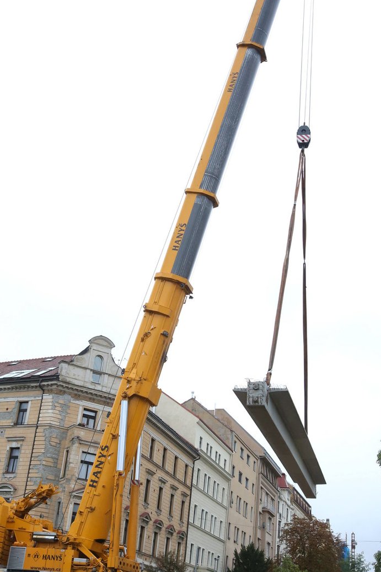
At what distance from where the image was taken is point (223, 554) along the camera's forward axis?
2024 inches

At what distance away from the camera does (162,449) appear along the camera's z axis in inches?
1588

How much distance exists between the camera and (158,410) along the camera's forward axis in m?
47.0

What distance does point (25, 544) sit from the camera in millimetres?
16035

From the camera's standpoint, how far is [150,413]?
124 feet

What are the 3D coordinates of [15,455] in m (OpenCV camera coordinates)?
(-8.93, 8.64, 33.75)

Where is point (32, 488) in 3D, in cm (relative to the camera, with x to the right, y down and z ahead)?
(-775, 991, 3230)

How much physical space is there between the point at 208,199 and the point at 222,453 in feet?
127

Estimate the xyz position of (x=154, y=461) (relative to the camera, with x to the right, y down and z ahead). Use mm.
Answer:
(-2131, 10302, 38803)

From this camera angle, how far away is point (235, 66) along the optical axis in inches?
742

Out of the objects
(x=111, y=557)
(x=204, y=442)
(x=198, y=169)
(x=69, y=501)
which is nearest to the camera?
(x=111, y=557)

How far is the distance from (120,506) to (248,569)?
2731 cm

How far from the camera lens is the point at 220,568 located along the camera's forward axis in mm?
50455

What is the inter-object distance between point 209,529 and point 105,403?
61.5ft

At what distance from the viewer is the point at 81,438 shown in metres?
33.1

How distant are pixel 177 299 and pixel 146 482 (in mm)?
23731

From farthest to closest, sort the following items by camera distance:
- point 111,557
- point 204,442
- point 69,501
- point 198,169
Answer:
point 204,442 → point 69,501 → point 198,169 → point 111,557

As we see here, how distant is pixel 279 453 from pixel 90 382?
2193 centimetres

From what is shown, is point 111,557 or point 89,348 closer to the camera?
point 111,557

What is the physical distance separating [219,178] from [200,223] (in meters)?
1.38

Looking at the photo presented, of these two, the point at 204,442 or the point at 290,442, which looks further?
the point at 204,442

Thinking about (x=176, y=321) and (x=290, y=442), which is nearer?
(x=290, y=442)

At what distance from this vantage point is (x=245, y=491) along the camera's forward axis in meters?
58.9
